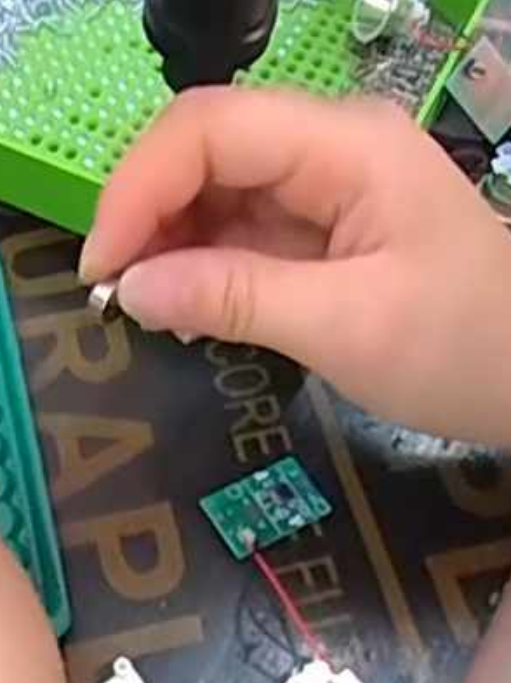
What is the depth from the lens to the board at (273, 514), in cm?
28.9
